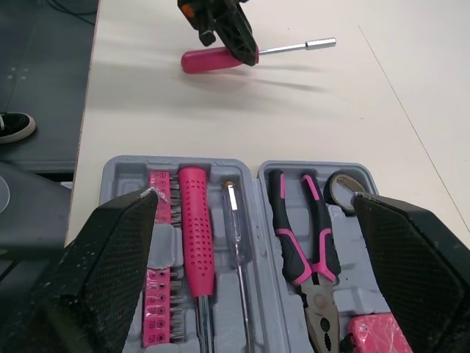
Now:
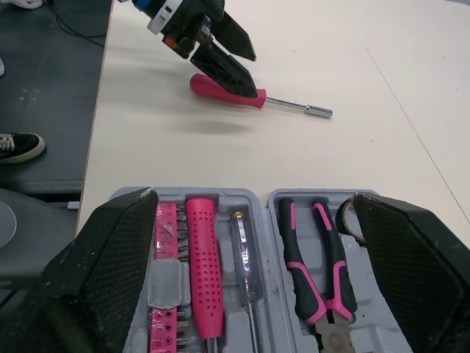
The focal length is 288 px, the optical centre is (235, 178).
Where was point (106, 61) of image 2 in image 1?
[98, 34]
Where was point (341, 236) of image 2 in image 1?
[328, 206]
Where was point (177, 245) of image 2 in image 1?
[170, 211]
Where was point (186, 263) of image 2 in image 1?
[178, 228]
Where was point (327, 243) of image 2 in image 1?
[314, 212]
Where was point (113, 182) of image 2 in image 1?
[107, 153]
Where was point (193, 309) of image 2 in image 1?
[185, 270]
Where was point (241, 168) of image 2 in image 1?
[233, 141]
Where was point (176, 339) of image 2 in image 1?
[169, 296]
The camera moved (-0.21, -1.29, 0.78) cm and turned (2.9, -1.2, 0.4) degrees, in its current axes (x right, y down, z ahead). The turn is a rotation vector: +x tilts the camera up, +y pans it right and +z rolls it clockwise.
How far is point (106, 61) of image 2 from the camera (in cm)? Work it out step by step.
In image 1: (98, 34)
Lens distortion: small
Without the rotation = (98, 34) rotated by (-2.9, 1.2, -0.4) degrees = (107, 54)
Shift in y = 54 - 61 = -7 px, too small to triangulate
Estimated depth: about 34.4 cm
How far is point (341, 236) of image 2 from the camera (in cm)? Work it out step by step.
In image 1: (328, 206)
Lens distortion: small
Without the rotation = (328, 206) rotated by (-2.9, 1.2, -0.4) degrees = (336, 220)
Shift in y = 220 - 236 = -16 px
Pixels from centre = 220 - 178 = 42 px
Depth = (focal length * move down - pixels from centre * move ahead) / shift = (288 * (-1.29) - 42 * 0.78) / (-16) = (-371.52 - 32.76) / (-16) = -404.28 / (-16) = 25.3 cm
